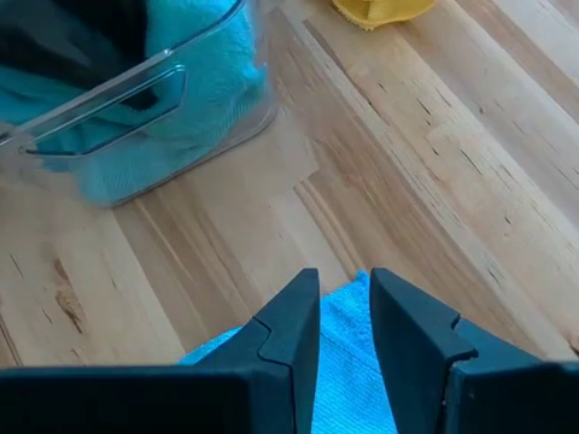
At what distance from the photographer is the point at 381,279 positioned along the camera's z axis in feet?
0.313

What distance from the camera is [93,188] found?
0.241 metres

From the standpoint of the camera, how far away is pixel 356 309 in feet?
0.697

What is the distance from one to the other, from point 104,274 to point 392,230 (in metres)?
0.180

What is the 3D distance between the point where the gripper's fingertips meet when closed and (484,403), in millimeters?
61

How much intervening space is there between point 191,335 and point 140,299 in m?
0.040

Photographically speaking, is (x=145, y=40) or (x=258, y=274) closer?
(x=145, y=40)

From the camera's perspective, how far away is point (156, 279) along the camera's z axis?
0.801ft

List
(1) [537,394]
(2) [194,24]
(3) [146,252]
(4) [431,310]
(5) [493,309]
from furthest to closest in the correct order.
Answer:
1. (3) [146,252]
2. (5) [493,309]
3. (2) [194,24]
4. (4) [431,310]
5. (1) [537,394]

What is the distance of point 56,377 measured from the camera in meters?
0.035

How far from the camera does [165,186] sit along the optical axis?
258 millimetres

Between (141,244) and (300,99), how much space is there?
13.8 cm

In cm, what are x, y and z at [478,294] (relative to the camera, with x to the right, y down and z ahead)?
(10.4, 4.3, 20.9)

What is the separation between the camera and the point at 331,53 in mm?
261

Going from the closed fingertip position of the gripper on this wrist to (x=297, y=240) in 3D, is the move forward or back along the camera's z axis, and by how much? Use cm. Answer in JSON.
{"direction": "forward", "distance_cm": 12.6}

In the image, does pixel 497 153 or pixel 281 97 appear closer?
pixel 497 153

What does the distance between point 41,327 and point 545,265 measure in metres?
0.301

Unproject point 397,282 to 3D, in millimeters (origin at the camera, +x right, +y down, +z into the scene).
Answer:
(26, 16, 92)

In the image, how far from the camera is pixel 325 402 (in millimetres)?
192

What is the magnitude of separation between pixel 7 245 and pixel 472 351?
11.77 inches

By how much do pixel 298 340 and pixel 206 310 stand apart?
0.591 feet

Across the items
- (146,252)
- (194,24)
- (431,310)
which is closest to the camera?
(431,310)

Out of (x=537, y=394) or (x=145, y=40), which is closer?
(x=537, y=394)

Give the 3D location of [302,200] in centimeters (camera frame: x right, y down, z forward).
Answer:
(0.8, -1.0, 24.0)

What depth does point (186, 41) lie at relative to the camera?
0.528ft

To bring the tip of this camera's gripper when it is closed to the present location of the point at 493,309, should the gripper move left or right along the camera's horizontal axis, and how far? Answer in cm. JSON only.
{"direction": "right", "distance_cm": 9.5}

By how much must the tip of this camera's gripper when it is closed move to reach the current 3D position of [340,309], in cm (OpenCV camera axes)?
(1.2, 3.2, 10.5)
